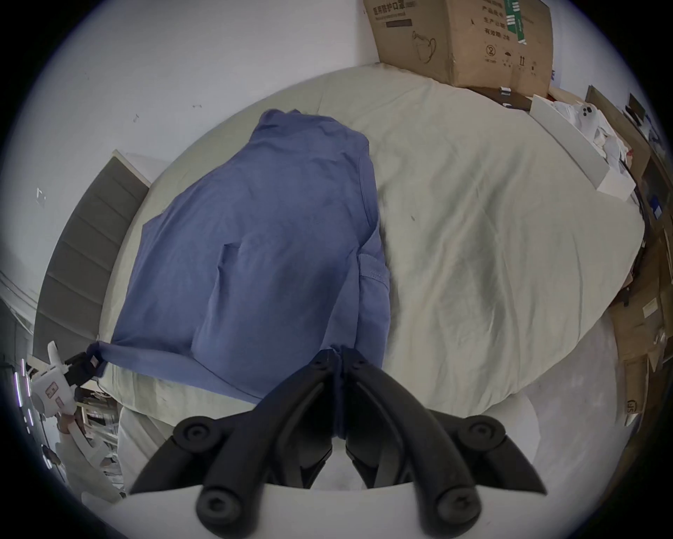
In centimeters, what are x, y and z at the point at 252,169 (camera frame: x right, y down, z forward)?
(-15.2, -18.2, 31.0)

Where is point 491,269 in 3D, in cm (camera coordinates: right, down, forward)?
(14.3, 0.0, 14.8)

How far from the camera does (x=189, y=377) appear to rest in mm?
193

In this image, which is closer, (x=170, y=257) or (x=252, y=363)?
(x=252, y=363)

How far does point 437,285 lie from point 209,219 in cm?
35.3

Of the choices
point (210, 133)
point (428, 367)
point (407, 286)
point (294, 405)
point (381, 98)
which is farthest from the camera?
point (210, 133)

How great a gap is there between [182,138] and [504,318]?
4.584 ft

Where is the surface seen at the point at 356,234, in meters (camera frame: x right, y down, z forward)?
(0.021, -0.036, 0.202)

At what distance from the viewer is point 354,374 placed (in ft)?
0.26

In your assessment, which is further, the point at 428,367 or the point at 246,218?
the point at 246,218

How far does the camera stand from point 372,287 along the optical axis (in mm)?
165

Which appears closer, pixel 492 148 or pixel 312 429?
pixel 312 429

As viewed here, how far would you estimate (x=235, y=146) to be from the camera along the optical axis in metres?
0.43

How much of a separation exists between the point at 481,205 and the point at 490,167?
0.08 m

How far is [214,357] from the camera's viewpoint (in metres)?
0.19

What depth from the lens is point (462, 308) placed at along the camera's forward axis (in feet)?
0.47

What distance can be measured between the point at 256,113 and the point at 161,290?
2.222 ft

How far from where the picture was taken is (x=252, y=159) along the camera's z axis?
324 mm

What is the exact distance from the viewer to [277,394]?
6.6cm

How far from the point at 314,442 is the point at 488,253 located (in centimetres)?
20.1

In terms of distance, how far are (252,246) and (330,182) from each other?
12.9cm

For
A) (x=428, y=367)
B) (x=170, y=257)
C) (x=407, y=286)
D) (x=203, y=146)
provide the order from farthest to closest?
(x=203, y=146), (x=170, y=257), (x=407, y=286), (x=428, y=367)

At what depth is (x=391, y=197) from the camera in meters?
0.21
